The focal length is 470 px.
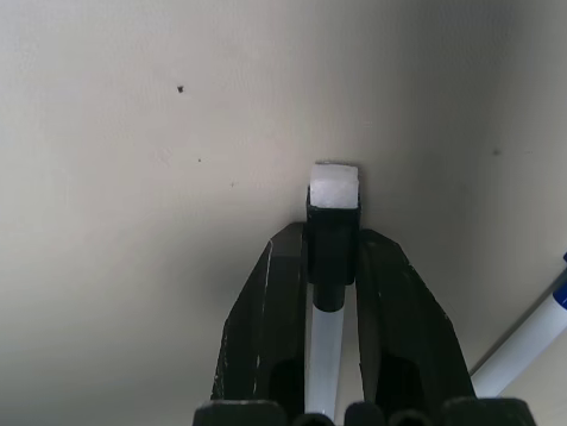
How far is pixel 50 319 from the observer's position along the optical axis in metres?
0.14

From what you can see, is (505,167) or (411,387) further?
(505,167)

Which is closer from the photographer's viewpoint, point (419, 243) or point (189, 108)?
point (189, 108)

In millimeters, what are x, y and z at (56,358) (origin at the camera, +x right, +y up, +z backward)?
(-72, -46, -149)

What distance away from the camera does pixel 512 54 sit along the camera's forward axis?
0.10m

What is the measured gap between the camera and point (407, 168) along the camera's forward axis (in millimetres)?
114

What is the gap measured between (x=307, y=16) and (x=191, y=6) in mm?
23

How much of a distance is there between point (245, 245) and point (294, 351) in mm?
47

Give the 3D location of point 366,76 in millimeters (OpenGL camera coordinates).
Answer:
(18, 29, -101)

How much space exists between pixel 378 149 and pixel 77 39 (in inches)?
2.73

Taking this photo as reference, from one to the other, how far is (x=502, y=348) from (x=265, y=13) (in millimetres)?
126

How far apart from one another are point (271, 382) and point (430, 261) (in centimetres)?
6.9

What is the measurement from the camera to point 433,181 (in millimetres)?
117

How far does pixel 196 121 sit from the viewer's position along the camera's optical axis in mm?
105

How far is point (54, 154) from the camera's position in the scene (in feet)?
0.36

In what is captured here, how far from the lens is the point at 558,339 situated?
152mm

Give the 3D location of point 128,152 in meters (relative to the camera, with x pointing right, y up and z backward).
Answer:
(-0.036, 0.014, -0.109)

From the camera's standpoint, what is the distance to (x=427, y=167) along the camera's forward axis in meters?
0.11

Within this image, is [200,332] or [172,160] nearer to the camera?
[172,160]

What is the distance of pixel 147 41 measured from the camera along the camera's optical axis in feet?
0.31

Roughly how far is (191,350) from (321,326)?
0.144 ft

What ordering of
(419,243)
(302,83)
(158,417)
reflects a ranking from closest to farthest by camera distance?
(302,83) < (419,243) < (158,417)

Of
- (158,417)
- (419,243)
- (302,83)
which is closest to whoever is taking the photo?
(302,83)
